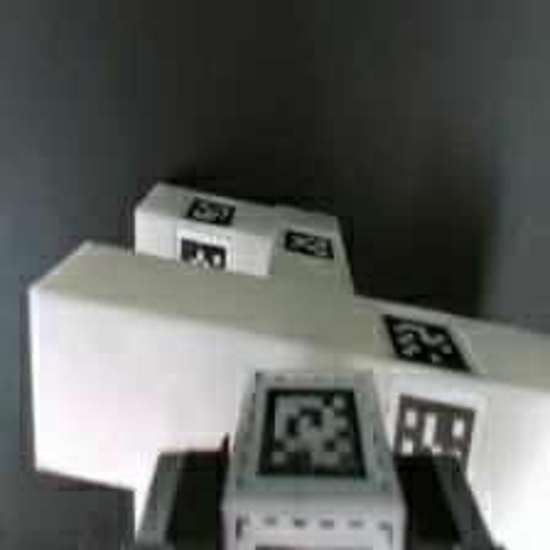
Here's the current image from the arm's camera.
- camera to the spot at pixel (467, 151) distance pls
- Roughly 18.8 cm.
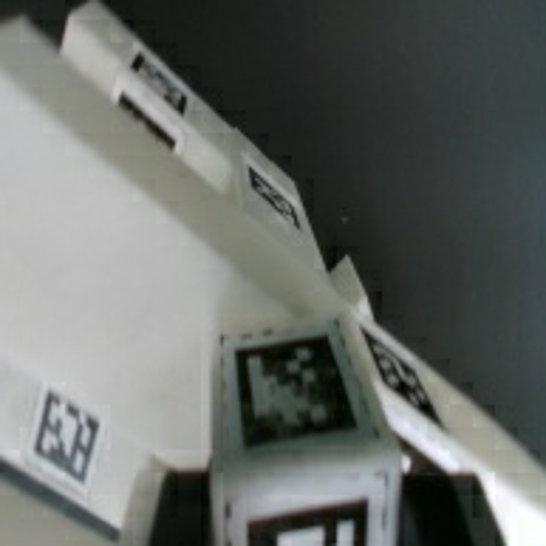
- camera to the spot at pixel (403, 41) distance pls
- Roughly 19.2 cm.
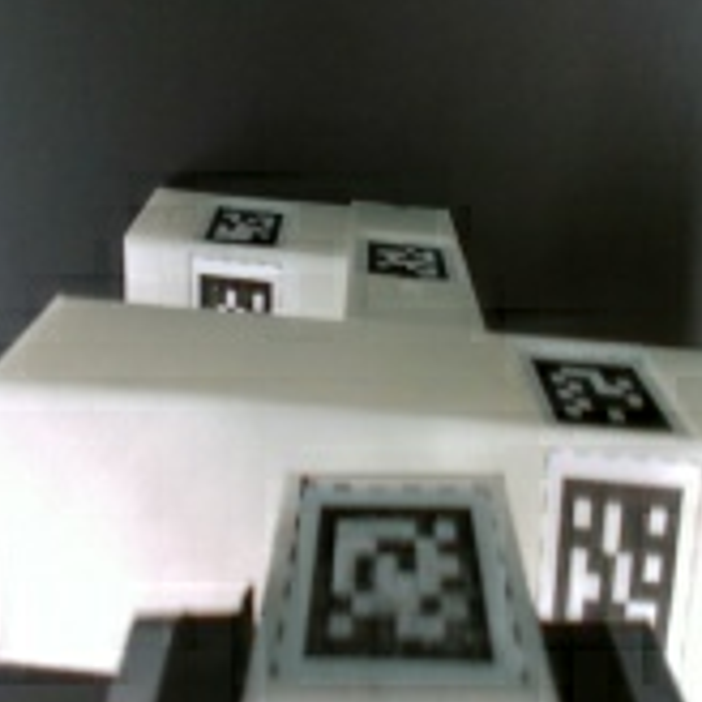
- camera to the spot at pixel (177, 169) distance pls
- Roughly 20.7 cm.
